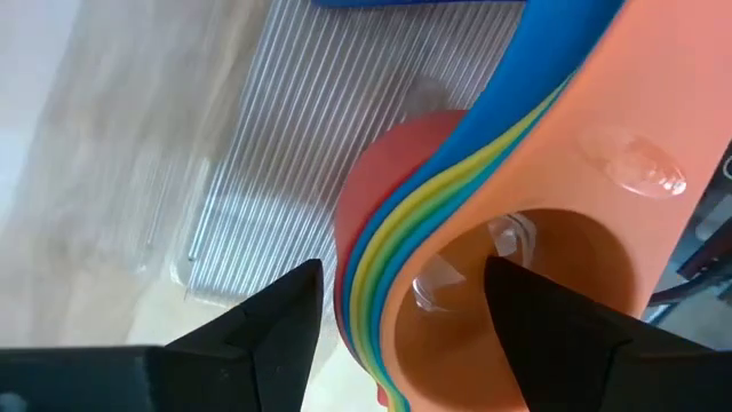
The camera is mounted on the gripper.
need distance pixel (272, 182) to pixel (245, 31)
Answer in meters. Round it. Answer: I get 0.05 m.
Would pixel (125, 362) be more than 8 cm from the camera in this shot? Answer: no
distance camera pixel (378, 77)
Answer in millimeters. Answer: Close to 122 mm.
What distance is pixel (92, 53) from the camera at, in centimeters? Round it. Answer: It's roughly 11 cm from the lens.
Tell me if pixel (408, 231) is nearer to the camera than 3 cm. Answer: no
